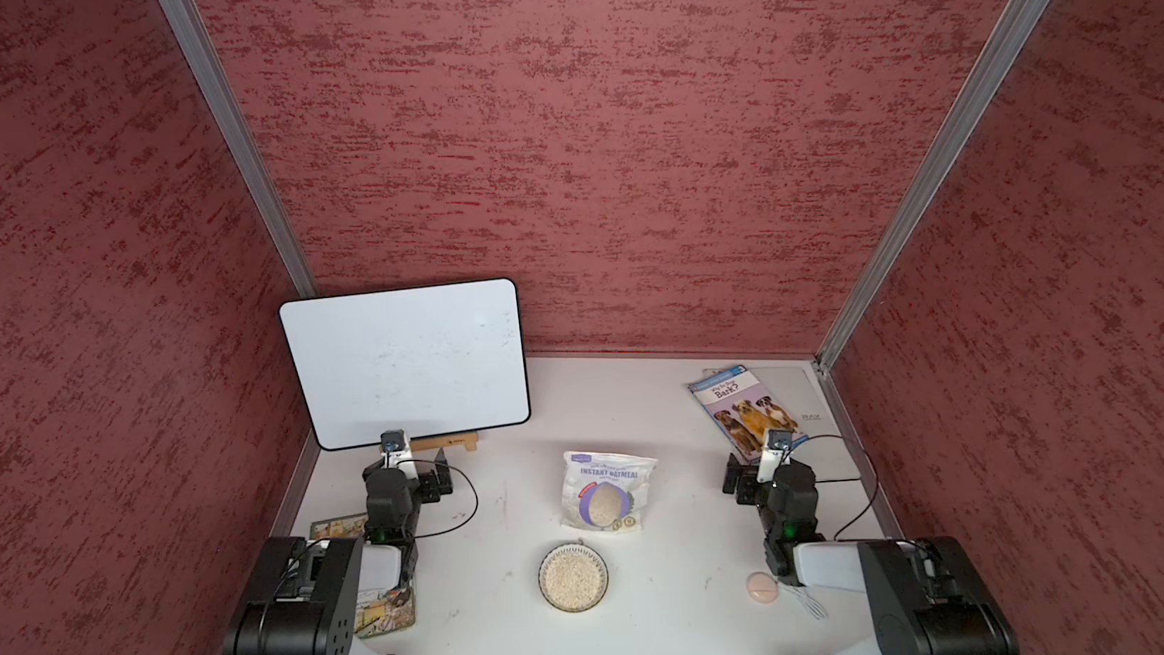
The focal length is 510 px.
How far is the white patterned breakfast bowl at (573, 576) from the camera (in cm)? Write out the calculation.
Edges: (555, 546), (591, 607)
Physical size ≈ 11.4 cm
Apparent size = √((591 − 555)² + (607 − 546)²) = 71 px
Depth = focal length × physical size ÷ apparent size = 510 × 11.4 ÷ 71 = 81.9 cm
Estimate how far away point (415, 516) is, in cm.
79.8
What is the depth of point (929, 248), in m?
0.937
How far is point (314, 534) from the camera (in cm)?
93.3
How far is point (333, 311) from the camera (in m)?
0.888
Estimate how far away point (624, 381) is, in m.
1.199
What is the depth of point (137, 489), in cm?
67.4
